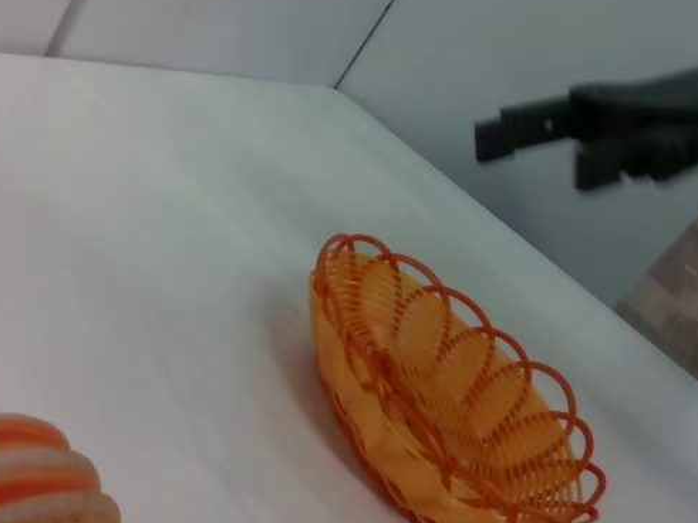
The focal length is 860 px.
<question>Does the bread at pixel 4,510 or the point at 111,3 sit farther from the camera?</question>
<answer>point at 111,3</answer>
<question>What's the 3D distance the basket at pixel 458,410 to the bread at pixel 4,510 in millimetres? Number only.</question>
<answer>276</answer>
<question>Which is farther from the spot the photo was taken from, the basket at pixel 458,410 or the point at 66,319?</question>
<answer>basket at pixel 458,410</answer>
